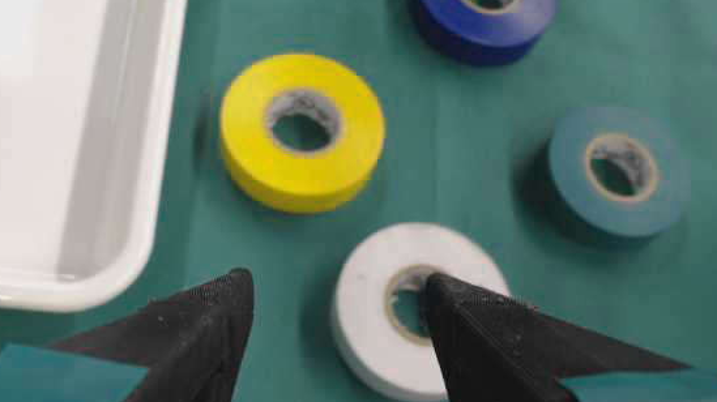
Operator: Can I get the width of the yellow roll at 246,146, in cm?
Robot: 6.7 cm.
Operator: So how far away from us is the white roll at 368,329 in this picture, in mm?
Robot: 312 mm.
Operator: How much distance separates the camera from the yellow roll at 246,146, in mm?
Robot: 334 mm.
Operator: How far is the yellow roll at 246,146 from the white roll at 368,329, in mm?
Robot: 89 mm.
